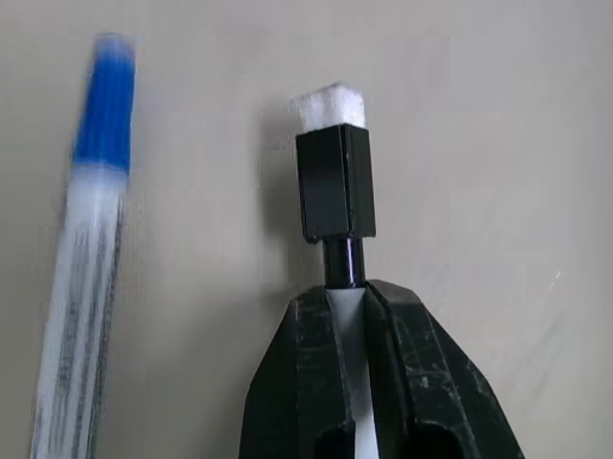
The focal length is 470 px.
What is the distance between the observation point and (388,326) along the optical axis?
0.077 metres

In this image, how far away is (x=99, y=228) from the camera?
0.397 feet

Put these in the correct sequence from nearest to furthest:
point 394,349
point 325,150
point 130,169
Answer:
point 394,349 < point 325,150 < point 130,169

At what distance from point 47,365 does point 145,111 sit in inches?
2.81

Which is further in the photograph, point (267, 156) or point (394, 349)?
point (267, 156)

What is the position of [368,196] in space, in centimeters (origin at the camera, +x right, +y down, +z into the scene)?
(1.3, -0.7, 10.0)

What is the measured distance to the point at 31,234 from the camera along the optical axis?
120mm

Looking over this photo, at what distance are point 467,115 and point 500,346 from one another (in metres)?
0.065

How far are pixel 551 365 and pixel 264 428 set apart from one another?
0.100m

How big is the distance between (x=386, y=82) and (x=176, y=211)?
0.068m

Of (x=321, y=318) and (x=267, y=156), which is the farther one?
(x=267, y=156)

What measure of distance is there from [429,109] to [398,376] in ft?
0.290

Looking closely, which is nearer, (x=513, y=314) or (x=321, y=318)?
(x=321, y=318)

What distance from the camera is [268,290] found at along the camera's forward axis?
125 millimetres

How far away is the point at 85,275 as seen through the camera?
0.120m

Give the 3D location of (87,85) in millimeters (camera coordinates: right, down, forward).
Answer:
(-58, -38, 124)

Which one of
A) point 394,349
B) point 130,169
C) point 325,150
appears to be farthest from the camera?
point 130,169

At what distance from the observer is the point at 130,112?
0.411 ft

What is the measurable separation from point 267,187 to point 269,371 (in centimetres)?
6.7

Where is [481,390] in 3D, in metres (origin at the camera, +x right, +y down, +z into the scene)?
(0.024, 0.022, 0.065)

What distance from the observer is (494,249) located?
0.428 ft

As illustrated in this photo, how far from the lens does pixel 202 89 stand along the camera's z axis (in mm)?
128

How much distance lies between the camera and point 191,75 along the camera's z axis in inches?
5.05
